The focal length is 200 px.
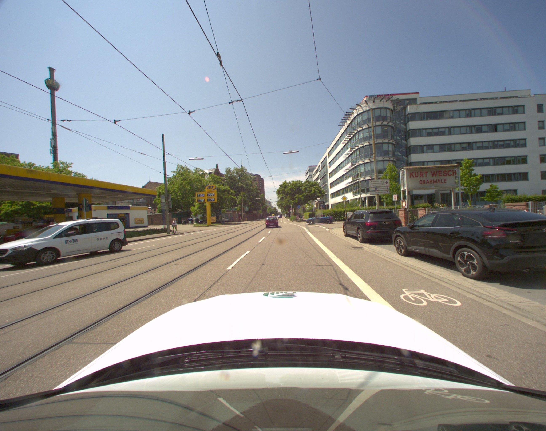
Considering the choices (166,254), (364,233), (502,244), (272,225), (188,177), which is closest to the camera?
(502,244)

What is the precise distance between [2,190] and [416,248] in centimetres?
3097

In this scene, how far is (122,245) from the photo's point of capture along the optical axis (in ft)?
36.9

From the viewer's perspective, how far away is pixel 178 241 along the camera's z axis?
1566 centimetres

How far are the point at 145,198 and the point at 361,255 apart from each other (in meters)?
29.9

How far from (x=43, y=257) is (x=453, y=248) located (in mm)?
14005

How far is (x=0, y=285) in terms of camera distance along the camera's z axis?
18.2 feet

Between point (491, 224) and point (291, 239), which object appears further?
point (291, 239)

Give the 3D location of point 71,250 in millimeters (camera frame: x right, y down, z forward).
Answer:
(-9122, 1569, 9067)

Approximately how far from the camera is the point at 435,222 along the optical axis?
5668 mm

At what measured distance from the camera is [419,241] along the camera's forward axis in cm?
613

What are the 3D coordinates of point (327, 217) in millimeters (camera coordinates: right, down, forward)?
(6926, 451, 27844)

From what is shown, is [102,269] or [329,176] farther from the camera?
[329,176]

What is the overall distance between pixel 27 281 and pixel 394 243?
1163 centimetres

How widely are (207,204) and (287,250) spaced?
33770 mm

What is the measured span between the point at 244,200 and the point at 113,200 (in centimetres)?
4678

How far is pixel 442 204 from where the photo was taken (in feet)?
106

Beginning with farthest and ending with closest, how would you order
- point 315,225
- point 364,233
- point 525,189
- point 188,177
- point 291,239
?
point 188,177
point 525,189
point 315,225
point 291,239
point 364,233

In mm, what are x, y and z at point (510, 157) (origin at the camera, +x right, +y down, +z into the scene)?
(43264, -10355, 37906)

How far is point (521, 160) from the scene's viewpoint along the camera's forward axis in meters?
37.9

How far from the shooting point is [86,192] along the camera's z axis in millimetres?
21405

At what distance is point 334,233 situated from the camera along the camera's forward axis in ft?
53.8

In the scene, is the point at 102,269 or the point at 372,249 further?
the point at 372,249
